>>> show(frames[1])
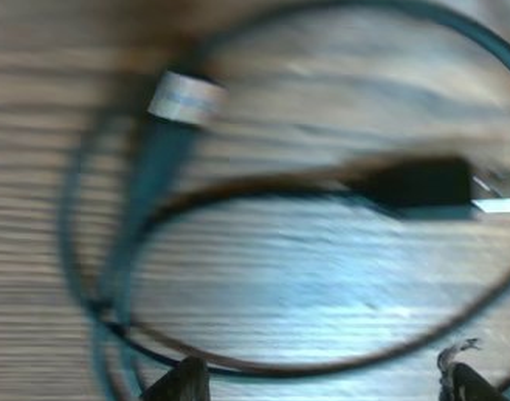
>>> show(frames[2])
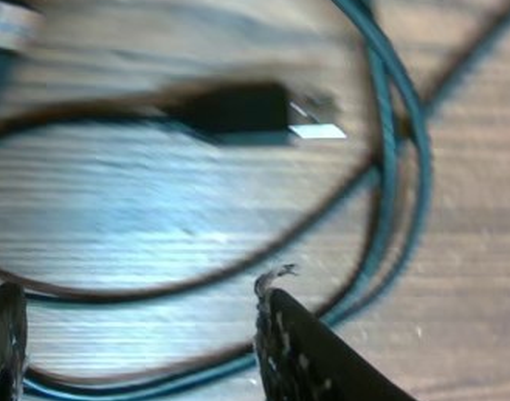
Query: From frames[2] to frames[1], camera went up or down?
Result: Up
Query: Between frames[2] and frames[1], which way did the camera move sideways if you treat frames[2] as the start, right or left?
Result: Left
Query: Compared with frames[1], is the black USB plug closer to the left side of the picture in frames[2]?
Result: Yes
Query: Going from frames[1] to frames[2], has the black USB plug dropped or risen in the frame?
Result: Risen
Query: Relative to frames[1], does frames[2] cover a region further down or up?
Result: Down
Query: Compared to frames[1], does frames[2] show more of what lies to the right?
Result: Yes
